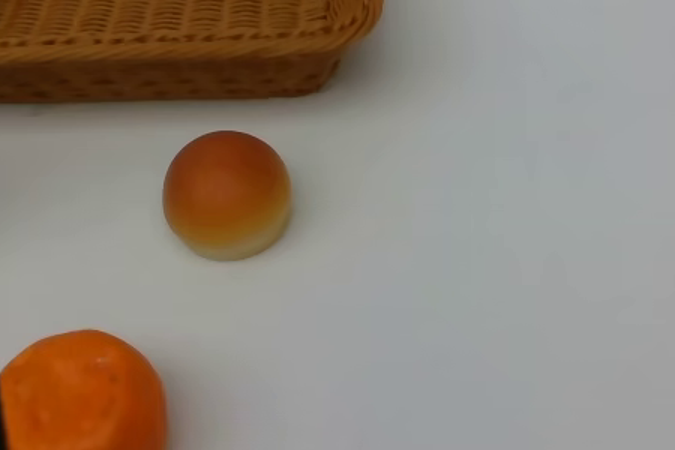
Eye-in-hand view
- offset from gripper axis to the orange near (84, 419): 0.096 m to the left, 0.154 m down
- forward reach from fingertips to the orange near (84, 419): 0.197 m
